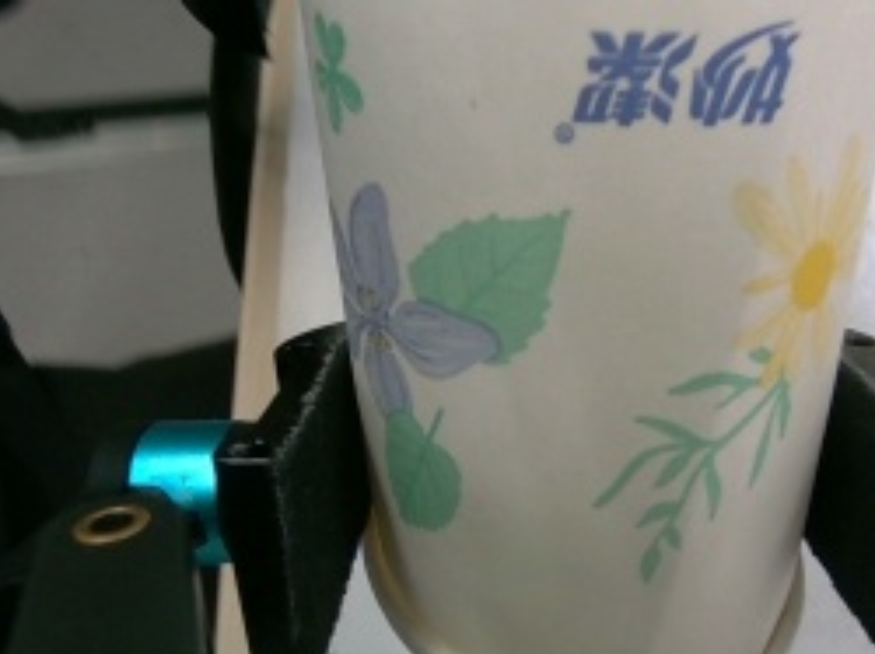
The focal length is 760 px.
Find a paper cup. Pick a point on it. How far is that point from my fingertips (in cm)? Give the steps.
Where the fingertips would meet: pixel (574, 463), depth: about 11.2 cm
Paper cup: pixel (600, 155), depth: about 6.2 cm
Forward = object depth - fingertip depth = 6.2 - 11.2 = -5.0 cm
Right of the fingertips: about -0.2 cm
Down from the fingertips: about -2.8 cm
Straight-line distance = sqrt(forward^2 + right^2 + down^2) = sqrt((-5.0)^2 + (-0.2)^2 + (-2.8)^2) = 5.7 cm
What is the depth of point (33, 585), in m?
0.063
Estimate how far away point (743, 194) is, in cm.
6.4
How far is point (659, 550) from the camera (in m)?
0.081
